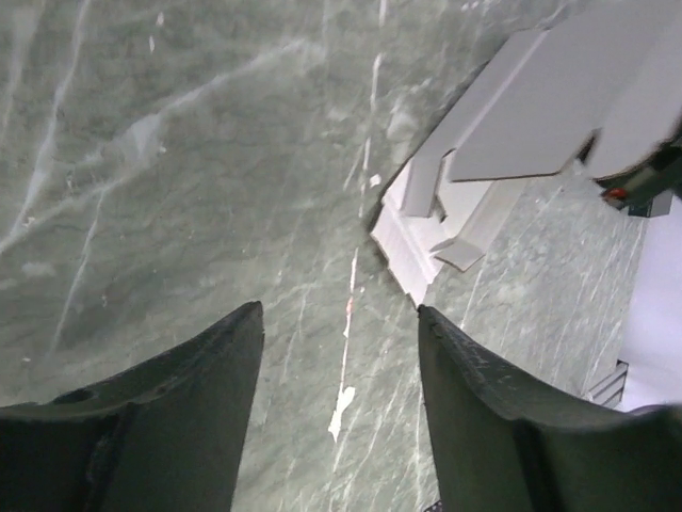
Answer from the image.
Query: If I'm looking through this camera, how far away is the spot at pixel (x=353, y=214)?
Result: It's 24.2 cm away.
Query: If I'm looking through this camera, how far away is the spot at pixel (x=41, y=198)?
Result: It's 14.8 cm away.
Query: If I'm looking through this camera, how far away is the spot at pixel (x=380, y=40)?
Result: It's 23.0 cm away.
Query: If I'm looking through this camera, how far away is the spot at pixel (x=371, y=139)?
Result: It's 24.0 cm away.
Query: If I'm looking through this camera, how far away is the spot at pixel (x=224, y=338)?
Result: It's 11.0 cm away.
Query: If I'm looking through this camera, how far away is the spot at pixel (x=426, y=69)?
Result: It's 25.8 cm away.
